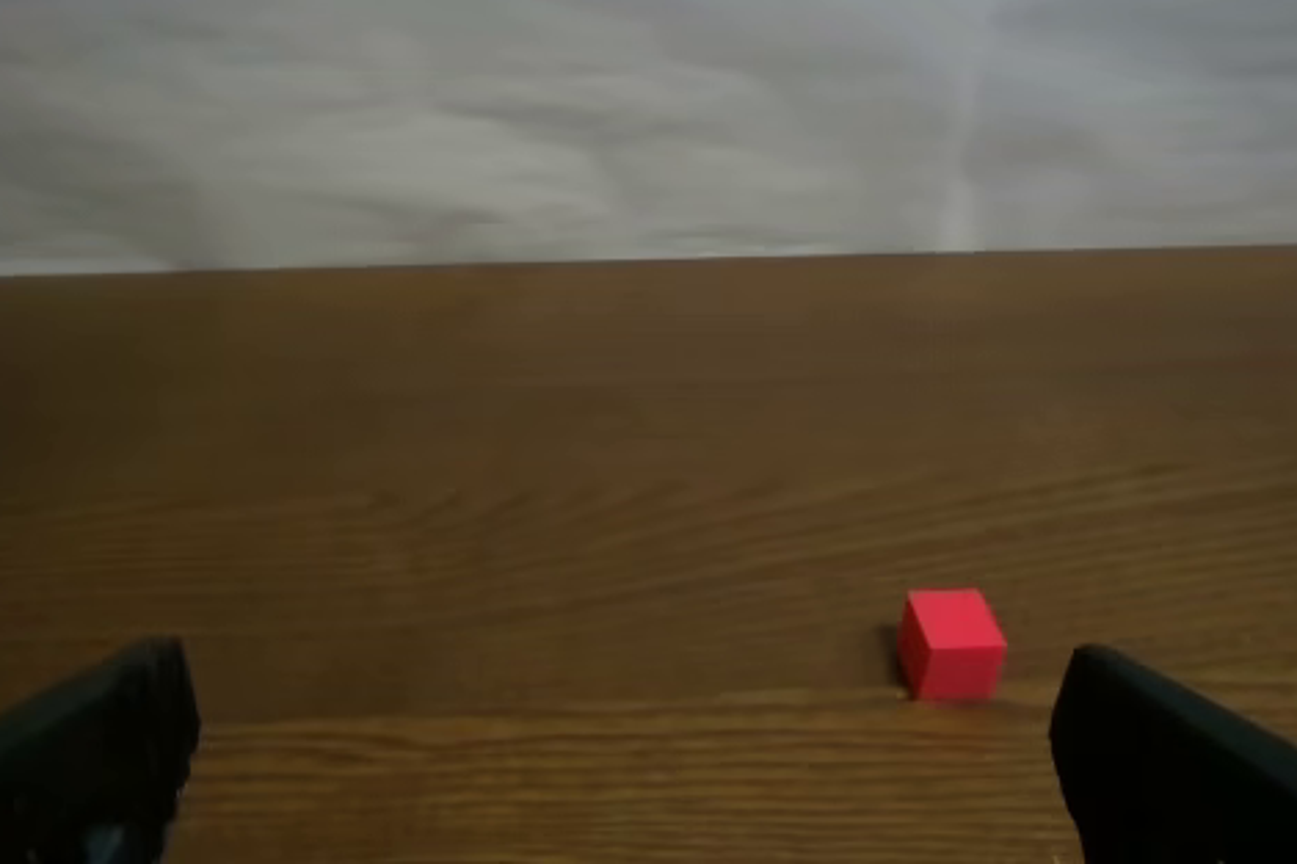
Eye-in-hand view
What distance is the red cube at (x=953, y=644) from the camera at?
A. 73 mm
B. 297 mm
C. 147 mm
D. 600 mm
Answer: B
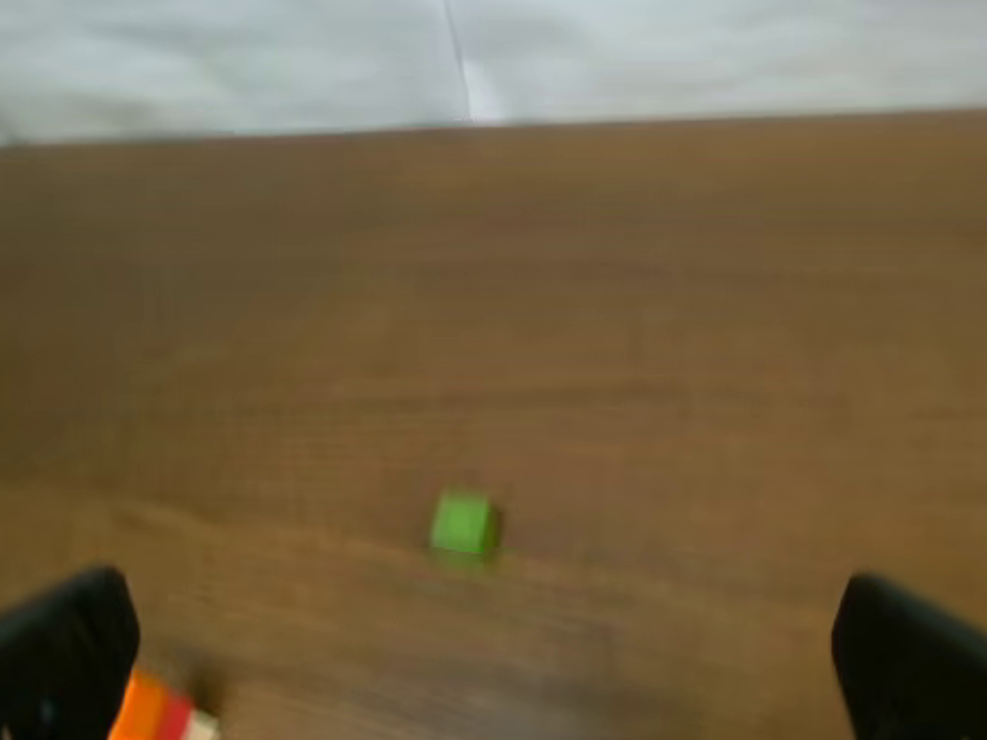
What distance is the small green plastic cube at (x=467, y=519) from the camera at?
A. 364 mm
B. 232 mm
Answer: A
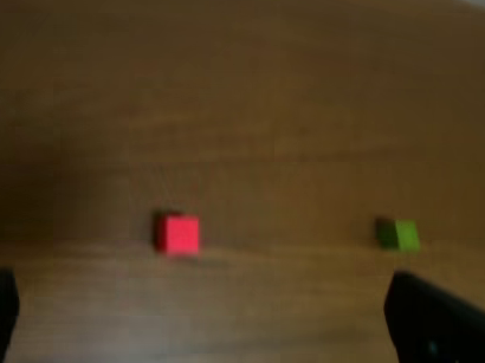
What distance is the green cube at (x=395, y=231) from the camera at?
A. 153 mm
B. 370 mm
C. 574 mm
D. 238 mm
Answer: B
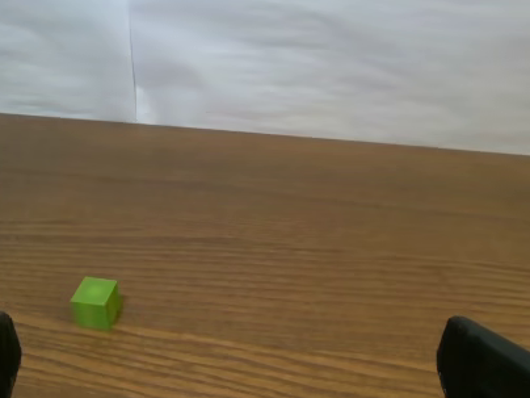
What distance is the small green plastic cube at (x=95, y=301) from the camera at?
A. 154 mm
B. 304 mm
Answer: B
